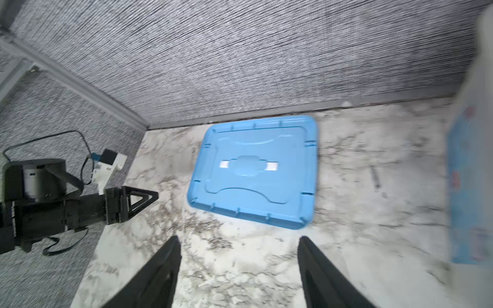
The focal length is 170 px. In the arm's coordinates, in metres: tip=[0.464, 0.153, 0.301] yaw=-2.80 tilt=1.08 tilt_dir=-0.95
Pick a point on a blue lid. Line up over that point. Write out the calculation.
Blue lid: pixel (256, 171)
Spot straight below the gripper: (309, 255)
Offset right in the image ≈ -0.089 m
Offset up in the image ≈ 0.171 m
Image right, in the arm's axes = (cos(yaw), sin(yaw)) = (cos(-2.80), sin(-2.80)) = (-0.942, -0.335)
Image up, in the arm's axes = (-sin(yaw), cos(yaw)) = (0.335, -0.942)
Move = offset right * image right + offset up * image up = -0.089 * (-0.942, -0.335) + 0.171 * (0.335, -0.942) = (0.141, -0.131) m
Goal = tip + move = (0.464, 0.153) + (0.141, -0.131) = (0.605, 0.022) m
Distance to move = sqrt(0.141^2 + (-0.131)^2) = 0.192 m
Lined up already (within 0.02 m)? 0.192 >= 0.02, so no
